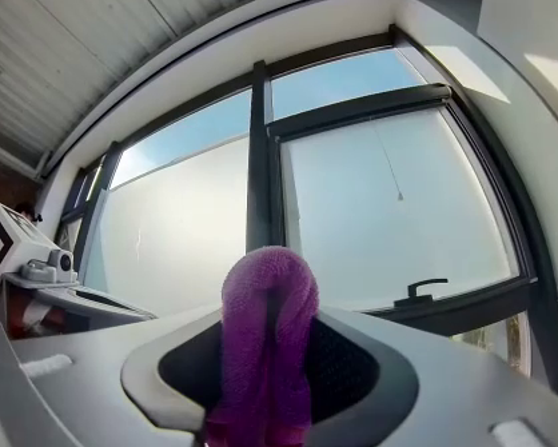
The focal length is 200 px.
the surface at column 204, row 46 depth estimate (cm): 98.1
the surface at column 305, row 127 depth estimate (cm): 79.5
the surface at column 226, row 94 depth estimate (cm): 122.2
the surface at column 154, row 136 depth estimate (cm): 144.6
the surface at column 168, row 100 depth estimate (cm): 130.0
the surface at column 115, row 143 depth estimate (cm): 158.1
